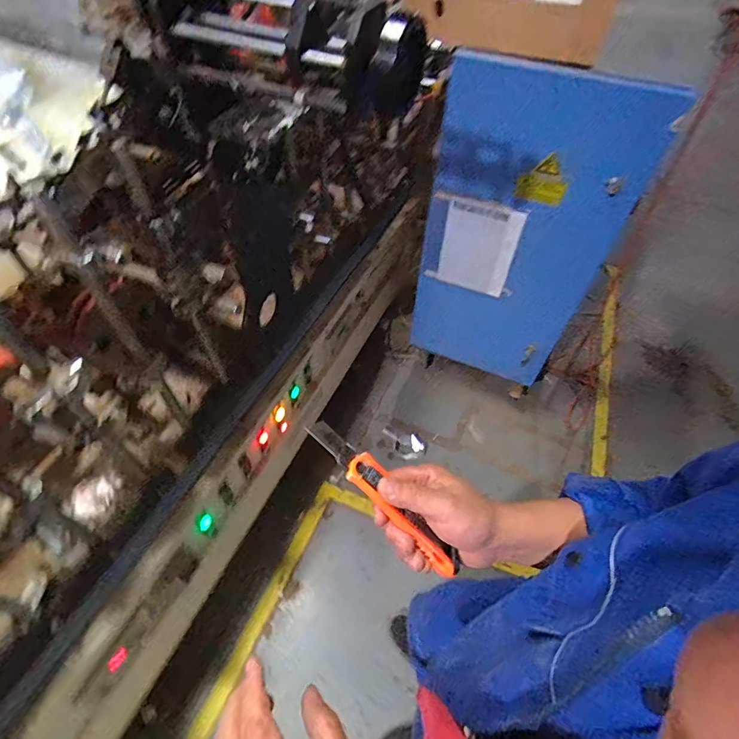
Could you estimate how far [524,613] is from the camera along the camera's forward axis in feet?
1.151

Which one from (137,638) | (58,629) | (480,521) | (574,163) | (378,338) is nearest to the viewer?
(480,521)

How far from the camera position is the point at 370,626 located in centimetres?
137.1

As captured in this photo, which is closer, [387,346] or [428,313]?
[428,313]

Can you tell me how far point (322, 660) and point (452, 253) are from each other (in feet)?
4.222

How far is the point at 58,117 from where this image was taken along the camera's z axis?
2.036ft

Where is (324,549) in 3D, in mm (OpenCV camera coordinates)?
(-152, 611, 1474)

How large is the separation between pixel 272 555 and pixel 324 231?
1035 millimetres

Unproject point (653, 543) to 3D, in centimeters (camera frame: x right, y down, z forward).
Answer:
(19.9, 12.2, 30.3)

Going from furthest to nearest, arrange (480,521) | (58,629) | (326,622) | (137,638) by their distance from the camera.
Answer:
(326,622)
(137,638)
(58,629)
(480,521)

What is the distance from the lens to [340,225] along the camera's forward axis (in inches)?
49.26

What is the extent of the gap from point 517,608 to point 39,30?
95.0 centimetres

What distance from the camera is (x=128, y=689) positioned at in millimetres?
1128

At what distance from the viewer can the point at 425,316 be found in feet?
5.192

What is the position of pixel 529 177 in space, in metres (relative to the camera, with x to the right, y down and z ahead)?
(0.391, -0.469, 1.058)

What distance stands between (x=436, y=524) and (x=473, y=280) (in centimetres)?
112.0

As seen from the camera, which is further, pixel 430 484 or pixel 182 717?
pixel 182 717

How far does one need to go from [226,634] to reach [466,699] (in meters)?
1.211

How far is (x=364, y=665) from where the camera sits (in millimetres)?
1297

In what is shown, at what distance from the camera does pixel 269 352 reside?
1171mm

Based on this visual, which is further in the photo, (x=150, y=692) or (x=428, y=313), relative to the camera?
(x=428, y=313)

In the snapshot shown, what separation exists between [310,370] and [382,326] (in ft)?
2.334

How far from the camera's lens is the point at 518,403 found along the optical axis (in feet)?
5.766
